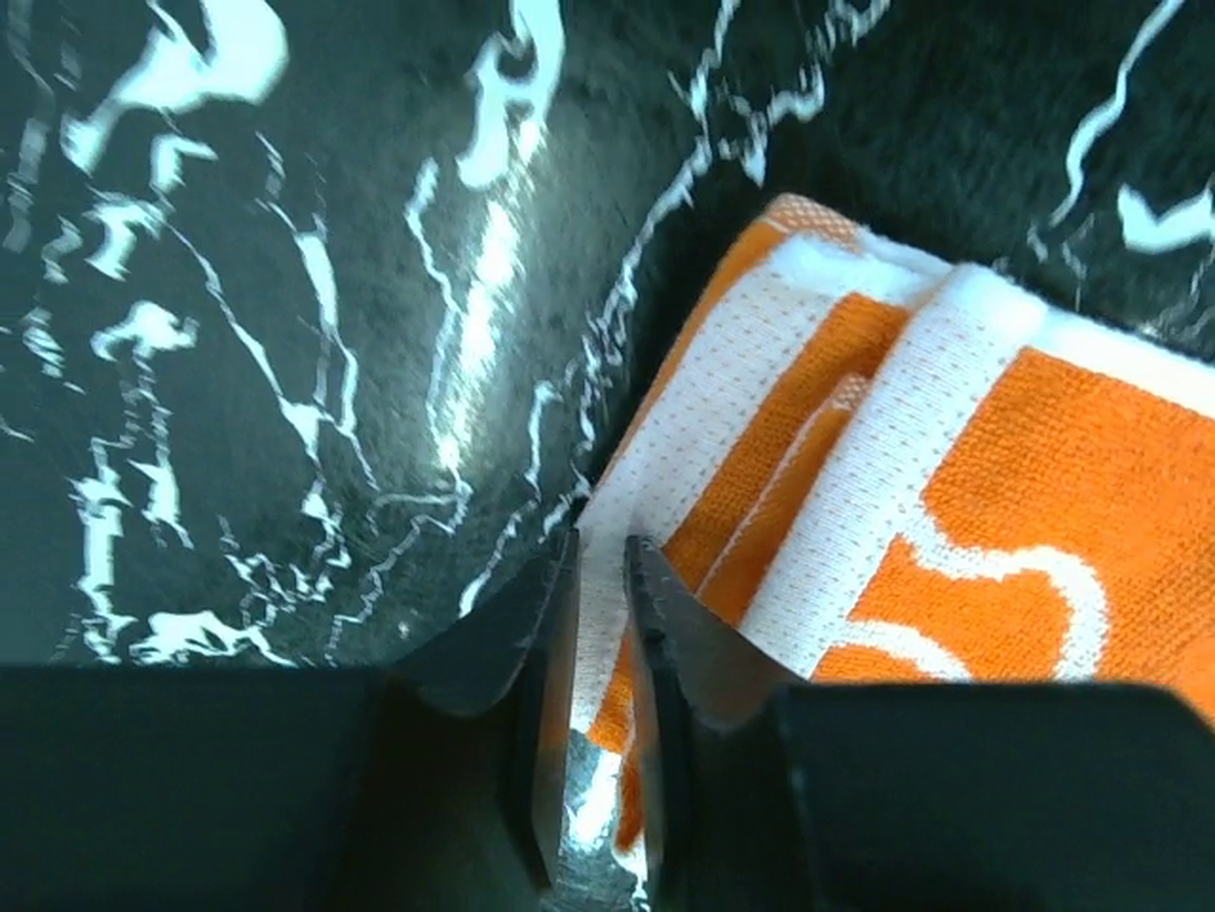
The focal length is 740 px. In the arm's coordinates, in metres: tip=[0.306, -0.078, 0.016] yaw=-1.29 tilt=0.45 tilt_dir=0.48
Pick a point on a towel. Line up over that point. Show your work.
Towel: pixel (914, 474)
Going straight down, the gripper lands at: (602, 550)
Error right in the picture: about 0.058 m
Error up in the picture: about 0.022 m
Picture right, in the arm's axes = (cos(yaw), sin(yaw)) = (cos(-1.29), sin(-1.29)) = (0.277, -0.961)
Picture up, in the arm's axes = (-sin(yaw), cos(yaw)) = (0.961, 0.277)
Move = error right * picture right + error up * picture up = 0.058 * (0.277, -0.961) + 0.022 * (0.961, 0.277) = (0.037, -0.050) m
New position = tip + move = (0.306, -0.078) + (0.037, -0.050) = (0.343, -0.128) m
Distance to move = sqrt(0.037^2 + (-0.050)^2) = 0.062 m
Lined up before the move (within 0.02 m)? 0.062 >= 0.02, so no
